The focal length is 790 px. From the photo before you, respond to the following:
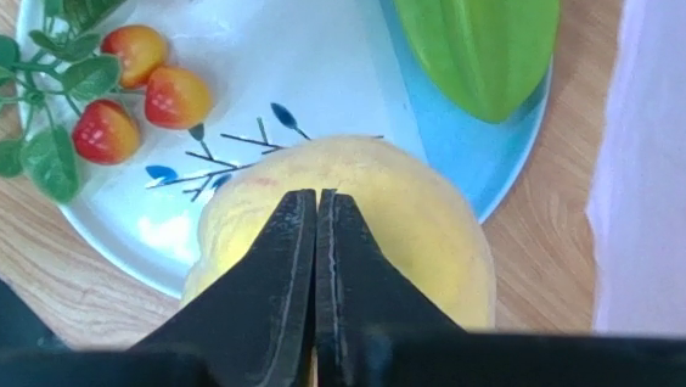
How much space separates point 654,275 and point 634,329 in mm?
21

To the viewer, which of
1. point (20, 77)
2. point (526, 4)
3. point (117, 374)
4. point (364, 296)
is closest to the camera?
point (117, 374)

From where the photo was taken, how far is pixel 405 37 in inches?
11.88

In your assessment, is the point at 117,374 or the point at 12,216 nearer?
the point at 117,374

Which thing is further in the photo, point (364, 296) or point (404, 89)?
point (404, 89)

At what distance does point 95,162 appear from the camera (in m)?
0.290

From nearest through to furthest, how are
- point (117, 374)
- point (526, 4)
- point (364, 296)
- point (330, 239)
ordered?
point (117, 374)
point (364, 296)
point (330, 239)
point (526, 4)

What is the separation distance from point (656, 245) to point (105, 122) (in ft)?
0.675

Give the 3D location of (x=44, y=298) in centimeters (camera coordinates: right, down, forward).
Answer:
(-11.8, 4.1, 30.9)

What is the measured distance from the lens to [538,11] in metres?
0.259

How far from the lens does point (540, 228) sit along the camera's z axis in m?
0.301

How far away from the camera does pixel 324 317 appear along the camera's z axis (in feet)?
0.293

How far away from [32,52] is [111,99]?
1.58 inches

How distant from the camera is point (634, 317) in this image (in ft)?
0.957

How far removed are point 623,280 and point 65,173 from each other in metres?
0.211

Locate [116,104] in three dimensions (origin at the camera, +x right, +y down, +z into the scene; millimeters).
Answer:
(-85, -34, 290)

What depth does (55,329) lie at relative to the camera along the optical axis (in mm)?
308

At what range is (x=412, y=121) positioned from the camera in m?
0.299

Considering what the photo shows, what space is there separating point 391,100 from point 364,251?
193 millimetres

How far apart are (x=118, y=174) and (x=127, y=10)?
6.6 centimetres

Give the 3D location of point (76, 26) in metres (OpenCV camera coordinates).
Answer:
(-0.103, -0.064, 0.293)

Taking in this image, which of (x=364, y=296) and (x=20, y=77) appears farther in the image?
(x=20, y=77)

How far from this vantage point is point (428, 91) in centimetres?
29.9
